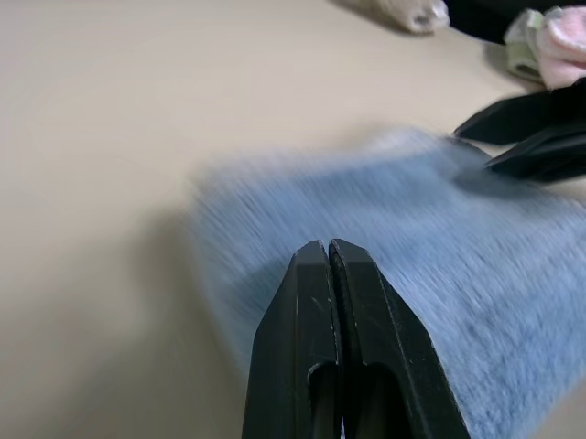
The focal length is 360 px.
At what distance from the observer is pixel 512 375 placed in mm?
102

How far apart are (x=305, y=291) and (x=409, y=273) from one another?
6.2 cm

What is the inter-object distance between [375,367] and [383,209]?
92mm

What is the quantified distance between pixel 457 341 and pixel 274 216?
0.219 feet

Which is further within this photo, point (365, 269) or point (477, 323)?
point (477, 323)

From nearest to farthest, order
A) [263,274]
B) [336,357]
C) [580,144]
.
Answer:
[336,357]
[263,274]
[580,144]

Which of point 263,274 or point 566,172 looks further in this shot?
point 566,172

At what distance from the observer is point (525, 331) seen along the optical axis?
0.371 feet

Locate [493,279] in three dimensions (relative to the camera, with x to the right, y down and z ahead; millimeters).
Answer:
(70, 21, 126)

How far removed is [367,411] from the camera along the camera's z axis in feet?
0.199

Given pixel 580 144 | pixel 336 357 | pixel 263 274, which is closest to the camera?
pixel 336 357

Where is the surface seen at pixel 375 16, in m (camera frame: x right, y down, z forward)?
(0.132, -0.327, 0.571)

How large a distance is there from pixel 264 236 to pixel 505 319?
8.2 centimetres

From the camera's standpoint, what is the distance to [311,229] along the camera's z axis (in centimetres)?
11.9

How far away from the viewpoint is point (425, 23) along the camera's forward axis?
503 mm

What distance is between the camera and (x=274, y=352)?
6.1cm

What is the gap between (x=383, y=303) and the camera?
0.068 m

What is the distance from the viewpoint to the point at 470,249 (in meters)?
0.137

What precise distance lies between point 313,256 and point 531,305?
0.288 feet

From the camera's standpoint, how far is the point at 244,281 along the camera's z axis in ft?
0.348

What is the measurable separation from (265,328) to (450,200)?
0.442 feet

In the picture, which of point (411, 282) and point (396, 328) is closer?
point (396, 328)

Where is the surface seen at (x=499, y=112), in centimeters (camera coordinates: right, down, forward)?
(11.8, -6.2, 20.4)
